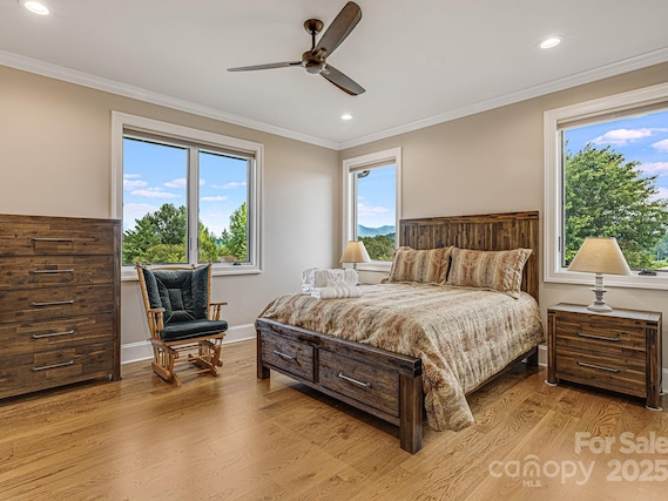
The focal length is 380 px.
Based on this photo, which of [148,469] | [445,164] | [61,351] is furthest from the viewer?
[445,164]

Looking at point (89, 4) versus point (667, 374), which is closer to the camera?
point (89, 4)

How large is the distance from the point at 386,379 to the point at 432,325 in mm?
419

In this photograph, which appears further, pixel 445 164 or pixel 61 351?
pixel 445 164

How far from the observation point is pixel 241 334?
4.46 metres

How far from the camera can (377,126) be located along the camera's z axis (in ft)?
15.8

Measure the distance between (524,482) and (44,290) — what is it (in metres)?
3.35

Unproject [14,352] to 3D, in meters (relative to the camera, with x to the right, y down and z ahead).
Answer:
(-2.31, 0.74, 2.63)

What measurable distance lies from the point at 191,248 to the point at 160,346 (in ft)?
4.24

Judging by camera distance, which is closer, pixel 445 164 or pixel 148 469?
pixel 148 469

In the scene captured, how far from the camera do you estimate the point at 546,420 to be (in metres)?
2.50

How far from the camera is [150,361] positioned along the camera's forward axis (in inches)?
143

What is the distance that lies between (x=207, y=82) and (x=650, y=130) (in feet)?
12.7

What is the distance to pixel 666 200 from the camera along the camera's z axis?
313cm

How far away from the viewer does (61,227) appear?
111 inches

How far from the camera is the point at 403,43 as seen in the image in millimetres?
2863

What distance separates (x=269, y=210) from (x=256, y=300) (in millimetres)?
1149

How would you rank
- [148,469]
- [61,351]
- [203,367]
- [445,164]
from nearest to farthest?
1. [148,469]
2. [61,351]
3. [203,367]
4. [445,164]

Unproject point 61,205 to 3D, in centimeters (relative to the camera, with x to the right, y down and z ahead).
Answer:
(-239, -39, 320)

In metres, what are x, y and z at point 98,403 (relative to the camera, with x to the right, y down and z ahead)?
(-1.72, 1.11, 2.67)

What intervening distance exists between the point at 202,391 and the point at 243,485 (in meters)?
1.29

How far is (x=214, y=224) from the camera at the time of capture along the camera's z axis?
4349mm

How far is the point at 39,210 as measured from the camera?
10.1ft
